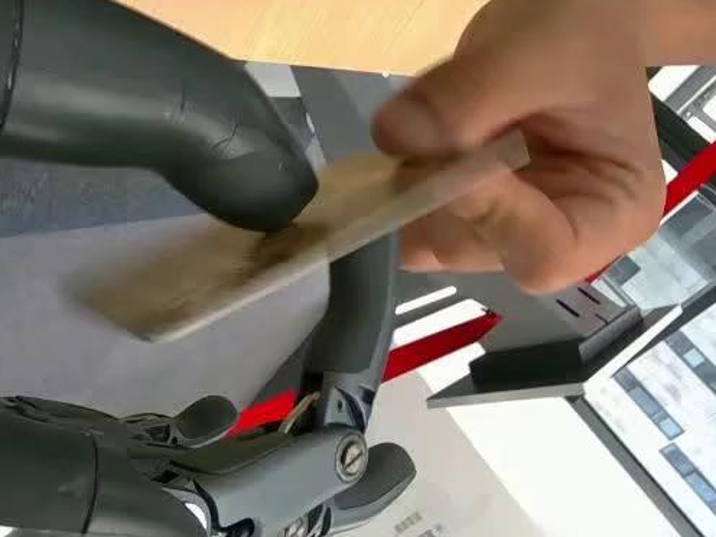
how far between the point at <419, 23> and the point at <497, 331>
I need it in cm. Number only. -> 78.9
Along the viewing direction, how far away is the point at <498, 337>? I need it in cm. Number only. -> 116.9
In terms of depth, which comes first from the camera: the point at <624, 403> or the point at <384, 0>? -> point at <384, 0>
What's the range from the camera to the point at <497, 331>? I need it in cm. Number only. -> 117.1
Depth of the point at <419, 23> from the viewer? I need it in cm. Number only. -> 47.1
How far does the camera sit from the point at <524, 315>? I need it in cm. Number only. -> 112.3
